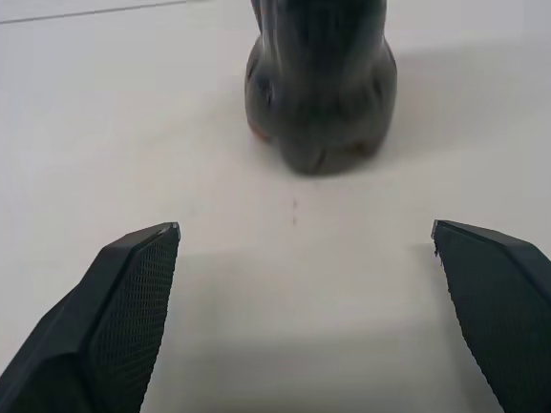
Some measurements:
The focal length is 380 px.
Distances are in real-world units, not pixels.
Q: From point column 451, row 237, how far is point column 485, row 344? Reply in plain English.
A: My estimate is 2.6 cm.
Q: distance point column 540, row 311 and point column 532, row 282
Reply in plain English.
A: ~0.5 cm
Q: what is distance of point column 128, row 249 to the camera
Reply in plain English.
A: Around 7.4 cm.
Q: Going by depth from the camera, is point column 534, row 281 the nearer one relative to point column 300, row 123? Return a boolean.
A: true
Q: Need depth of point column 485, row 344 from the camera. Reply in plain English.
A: Close to 7.6 cm.
